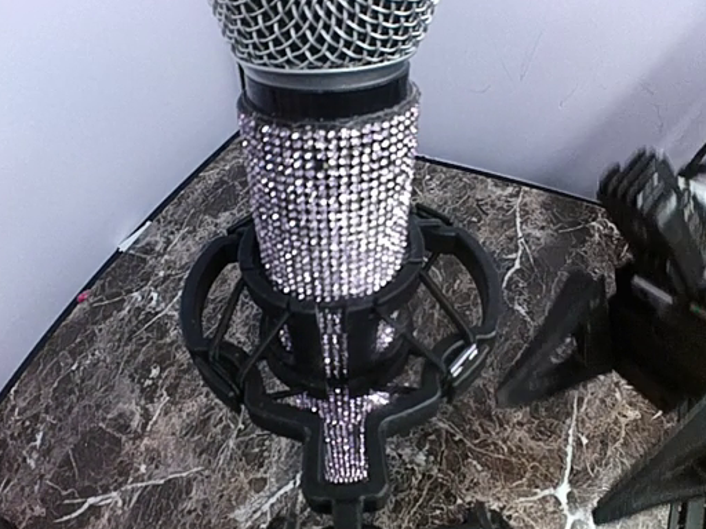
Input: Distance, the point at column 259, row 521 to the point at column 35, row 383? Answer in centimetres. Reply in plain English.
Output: Roughly 32.1 centimetres.
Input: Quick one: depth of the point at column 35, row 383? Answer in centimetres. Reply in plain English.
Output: Looks like 45.8 centimetres.
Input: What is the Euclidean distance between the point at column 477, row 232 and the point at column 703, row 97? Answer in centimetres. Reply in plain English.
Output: About 37.9 centimetres apart.
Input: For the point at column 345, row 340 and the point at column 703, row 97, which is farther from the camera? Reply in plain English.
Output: The point at column 703, row 97 lies farther out.
